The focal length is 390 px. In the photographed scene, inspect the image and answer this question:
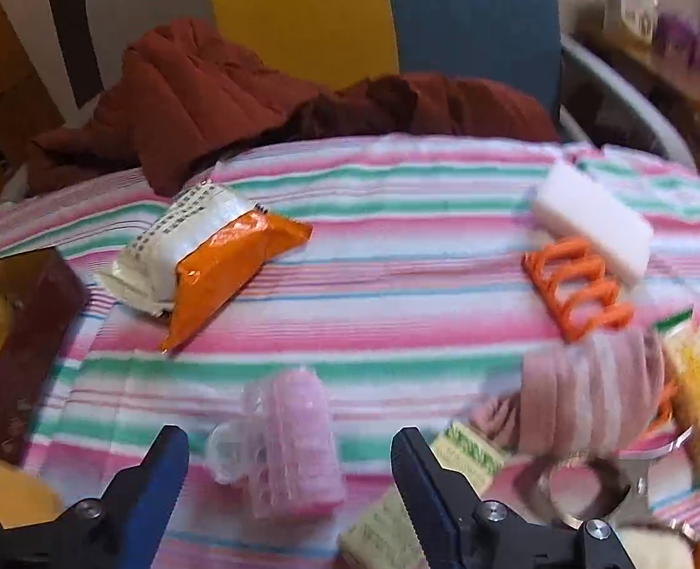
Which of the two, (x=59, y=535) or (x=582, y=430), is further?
(x=582, y=430)

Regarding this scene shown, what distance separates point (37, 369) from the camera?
0.617ft

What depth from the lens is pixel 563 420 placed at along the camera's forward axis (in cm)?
13.7

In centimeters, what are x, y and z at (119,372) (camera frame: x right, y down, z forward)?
(-14.2, 5.2, 20.4)

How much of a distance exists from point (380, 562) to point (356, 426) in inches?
3.13

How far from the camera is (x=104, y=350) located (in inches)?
8.48

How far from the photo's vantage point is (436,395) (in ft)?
0.61

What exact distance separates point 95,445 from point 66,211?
12.77 inches

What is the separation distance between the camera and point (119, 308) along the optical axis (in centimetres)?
23.8

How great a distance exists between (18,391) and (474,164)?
15.09 inches

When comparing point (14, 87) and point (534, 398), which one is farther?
point (14, 87)

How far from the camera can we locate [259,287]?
9.50 inches

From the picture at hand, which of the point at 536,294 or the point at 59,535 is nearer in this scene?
the point at 59,535

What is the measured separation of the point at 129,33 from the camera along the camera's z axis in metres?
0.68

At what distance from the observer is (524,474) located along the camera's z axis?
15.4cm

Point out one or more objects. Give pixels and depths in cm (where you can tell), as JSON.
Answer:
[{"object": "pink hair roller", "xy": [289, 455]}, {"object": "pale green packet", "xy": [387, 536], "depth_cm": 10.9}]

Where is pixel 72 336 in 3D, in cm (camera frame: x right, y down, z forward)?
(-20.6, 3.5, 23.3)

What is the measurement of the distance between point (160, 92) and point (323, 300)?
27.8cm
